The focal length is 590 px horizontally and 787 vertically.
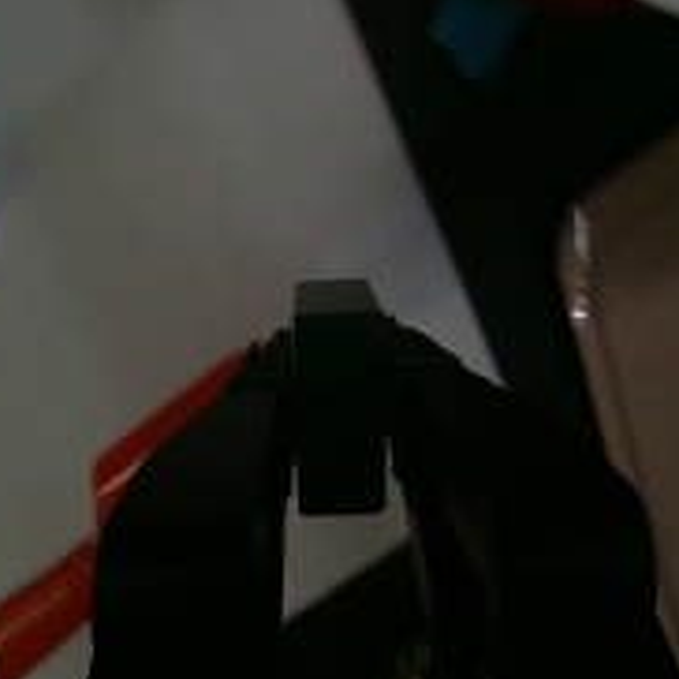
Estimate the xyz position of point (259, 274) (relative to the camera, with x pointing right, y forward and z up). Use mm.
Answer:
(-29, 208, 18)

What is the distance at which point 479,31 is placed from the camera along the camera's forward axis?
0.195m

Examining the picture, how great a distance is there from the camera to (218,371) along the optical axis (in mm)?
214

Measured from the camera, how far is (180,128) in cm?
19.9

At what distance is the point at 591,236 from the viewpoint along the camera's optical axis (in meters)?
0.206

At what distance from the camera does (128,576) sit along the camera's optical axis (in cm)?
7.1

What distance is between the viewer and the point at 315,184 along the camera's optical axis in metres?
0.202

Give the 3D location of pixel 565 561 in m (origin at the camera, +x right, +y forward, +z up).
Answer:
(0.027, 0.074, -0.020)

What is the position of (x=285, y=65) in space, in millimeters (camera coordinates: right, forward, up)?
(-19, 196, 71)

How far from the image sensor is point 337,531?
22.9 centimetres

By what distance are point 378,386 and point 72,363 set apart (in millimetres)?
145

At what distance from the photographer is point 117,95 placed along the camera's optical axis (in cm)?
19.7

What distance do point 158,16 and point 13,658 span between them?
19.6 cm

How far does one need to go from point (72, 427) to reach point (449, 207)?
0.153 meters

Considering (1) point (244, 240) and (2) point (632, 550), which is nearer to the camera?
(2) point (632, 550)

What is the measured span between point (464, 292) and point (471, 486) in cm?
12.9

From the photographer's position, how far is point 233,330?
0.212 meters

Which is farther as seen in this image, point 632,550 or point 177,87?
point 177,87

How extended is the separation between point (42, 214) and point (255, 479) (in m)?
0.160

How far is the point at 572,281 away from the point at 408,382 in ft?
0.390
